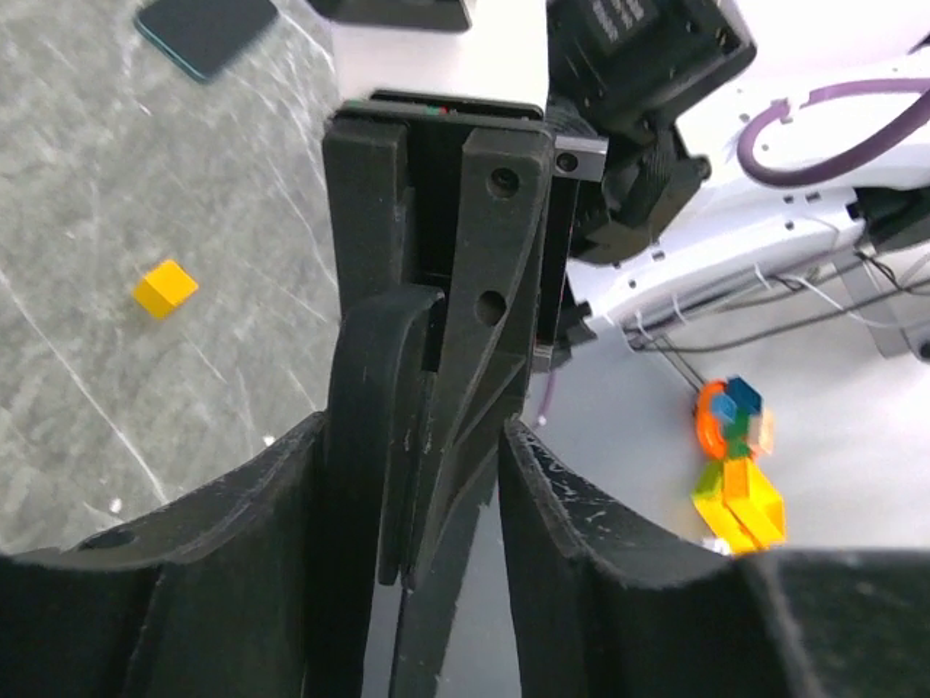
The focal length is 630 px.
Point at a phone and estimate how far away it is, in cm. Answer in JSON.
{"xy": [202, 29], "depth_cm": 52.4}
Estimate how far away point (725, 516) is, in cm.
79.6
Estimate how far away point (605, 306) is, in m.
0.46
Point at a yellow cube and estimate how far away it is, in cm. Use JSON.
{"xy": [164, 290], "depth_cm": 39.3}
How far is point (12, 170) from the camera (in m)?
0.38
